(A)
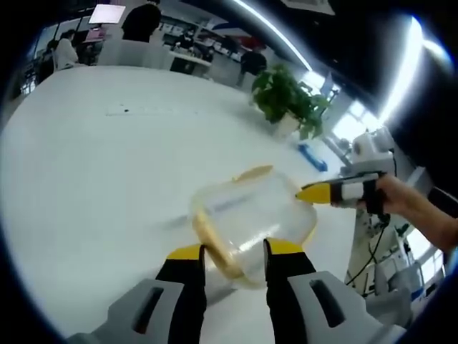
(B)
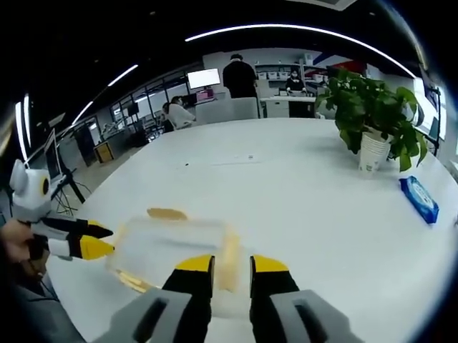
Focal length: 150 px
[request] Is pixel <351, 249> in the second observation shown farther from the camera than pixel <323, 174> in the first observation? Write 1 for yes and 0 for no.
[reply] 0
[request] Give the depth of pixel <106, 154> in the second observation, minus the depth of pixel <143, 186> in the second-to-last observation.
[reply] 294.8 cm
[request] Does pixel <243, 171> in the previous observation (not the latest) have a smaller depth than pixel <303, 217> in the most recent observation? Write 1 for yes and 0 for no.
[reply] 0
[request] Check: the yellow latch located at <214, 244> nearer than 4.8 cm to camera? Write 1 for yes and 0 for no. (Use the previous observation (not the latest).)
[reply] 0
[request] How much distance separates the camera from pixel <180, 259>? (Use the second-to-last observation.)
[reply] 7.8 cm
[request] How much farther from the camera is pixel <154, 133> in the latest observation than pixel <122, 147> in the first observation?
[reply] 350.7 cm
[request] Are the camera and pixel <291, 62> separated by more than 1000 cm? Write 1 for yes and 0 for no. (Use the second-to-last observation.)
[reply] 0
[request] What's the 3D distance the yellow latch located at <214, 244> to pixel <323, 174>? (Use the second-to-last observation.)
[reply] 67.2 cm
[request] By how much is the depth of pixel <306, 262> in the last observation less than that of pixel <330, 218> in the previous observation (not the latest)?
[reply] 19.3 cm
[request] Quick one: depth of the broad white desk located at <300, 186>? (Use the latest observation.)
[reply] 30.4 cm
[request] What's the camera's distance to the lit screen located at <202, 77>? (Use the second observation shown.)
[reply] 207.5 cm
